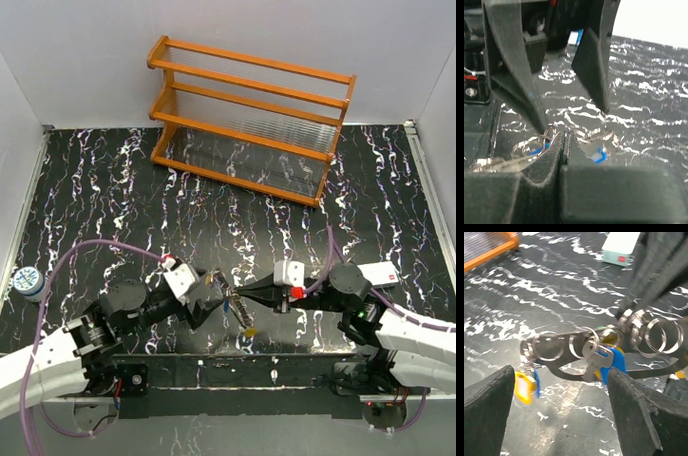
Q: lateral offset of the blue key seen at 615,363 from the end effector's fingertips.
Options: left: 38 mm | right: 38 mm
right: 38 mm
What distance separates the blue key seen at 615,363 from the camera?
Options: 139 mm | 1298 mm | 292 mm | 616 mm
139 mm
